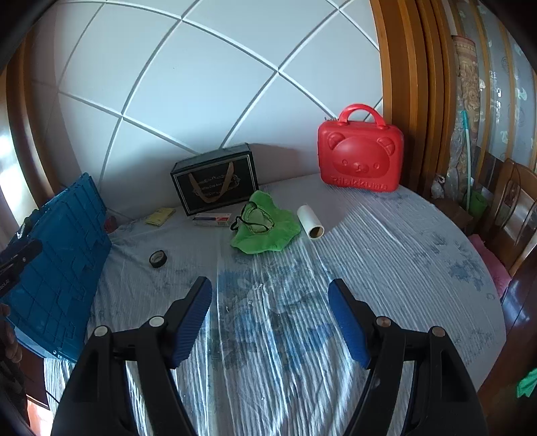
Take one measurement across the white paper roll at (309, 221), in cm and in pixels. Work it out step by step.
True size ≈ 10.6 cm
Endpoints: (300, 206), (319, 238)
Size in pixels = √((319 − 300)² + (238 − 206)²) = 37 px
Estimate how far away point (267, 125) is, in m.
0.704
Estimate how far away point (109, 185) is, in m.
0.677
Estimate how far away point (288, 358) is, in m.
0.308
